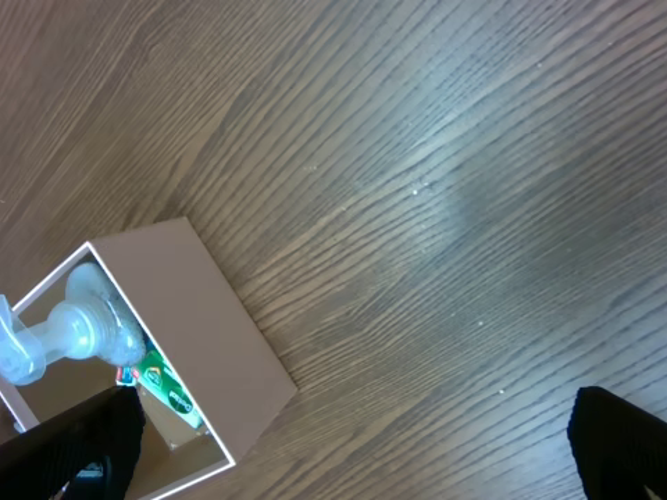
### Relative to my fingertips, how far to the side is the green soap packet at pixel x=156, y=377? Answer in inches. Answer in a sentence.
Seen from the wrist camera, the green soap packet at pixel x=156, y=377 is offset from the fingertips by 7.1in to the left.

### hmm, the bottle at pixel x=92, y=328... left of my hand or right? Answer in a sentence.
To grasp the bottle at pixel x=92, y=328, the jaws have to slide left.

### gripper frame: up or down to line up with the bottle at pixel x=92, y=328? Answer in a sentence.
For pointing at the bottle at pixel x=92, y=328, the required vertical shift in the gripper frame is down.

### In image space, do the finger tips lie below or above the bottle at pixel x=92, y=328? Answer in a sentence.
The finger tips appear below the bottle at pixel x=92, y=328 in the frame.

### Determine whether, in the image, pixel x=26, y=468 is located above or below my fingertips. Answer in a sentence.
Pixel x=26, y=468 appears below the fingertips in the image.

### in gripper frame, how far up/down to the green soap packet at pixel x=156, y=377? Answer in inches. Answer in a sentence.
In the gripper's frame, the vertical correction needed to align with the green soap packet at pixel x=156, y=377 is 8.3in down.

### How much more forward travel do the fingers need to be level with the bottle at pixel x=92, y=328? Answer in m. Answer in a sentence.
The forward distance from the fingertips along the tool axis to the bottle at pixel x=92, y=328 is 0.180m.

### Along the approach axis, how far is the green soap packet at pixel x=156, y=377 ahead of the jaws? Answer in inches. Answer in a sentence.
Only counting the approach direction, the green soap packet at pixel x=156, y=377 is forward of the fingertip plane by 10.2in.

